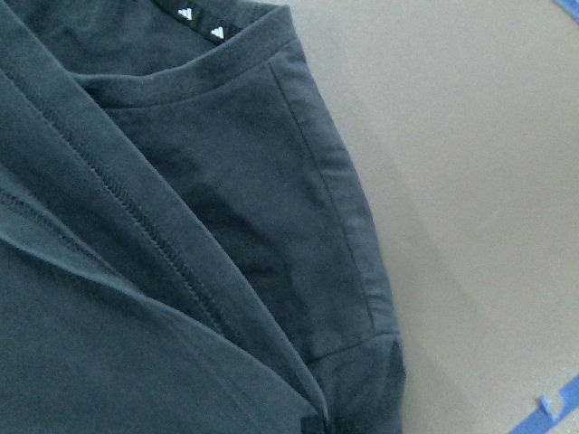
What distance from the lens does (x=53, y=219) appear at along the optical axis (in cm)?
17.2

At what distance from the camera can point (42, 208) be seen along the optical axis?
0.563 ft

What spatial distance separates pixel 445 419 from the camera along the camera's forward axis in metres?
0.18

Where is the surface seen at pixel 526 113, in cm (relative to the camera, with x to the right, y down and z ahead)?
(10.8, -4.7, 19.2)

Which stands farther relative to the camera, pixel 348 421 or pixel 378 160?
pixel 378 160

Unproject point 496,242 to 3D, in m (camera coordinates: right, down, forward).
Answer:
(0.091, 0.012, 0.186)

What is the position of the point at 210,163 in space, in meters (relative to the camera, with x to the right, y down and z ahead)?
(-0.036, -0.024, 0.189)

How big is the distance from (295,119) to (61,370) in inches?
5.56

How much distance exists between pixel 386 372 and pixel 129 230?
0.395ft

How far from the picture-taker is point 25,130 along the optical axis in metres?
0.17

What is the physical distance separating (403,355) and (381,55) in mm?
135

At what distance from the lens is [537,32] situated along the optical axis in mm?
195

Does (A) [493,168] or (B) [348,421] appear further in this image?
(A) [493,168]

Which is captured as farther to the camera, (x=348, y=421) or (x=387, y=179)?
(x=387, y=179)

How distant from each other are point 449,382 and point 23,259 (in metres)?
0.18

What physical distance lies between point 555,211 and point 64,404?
22.1 centimetres

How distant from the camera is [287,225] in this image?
18.6 cm

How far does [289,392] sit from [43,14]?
20.6cm

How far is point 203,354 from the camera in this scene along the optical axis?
0.539ft

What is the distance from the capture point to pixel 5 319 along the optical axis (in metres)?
0.16

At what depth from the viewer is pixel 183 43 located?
200mm
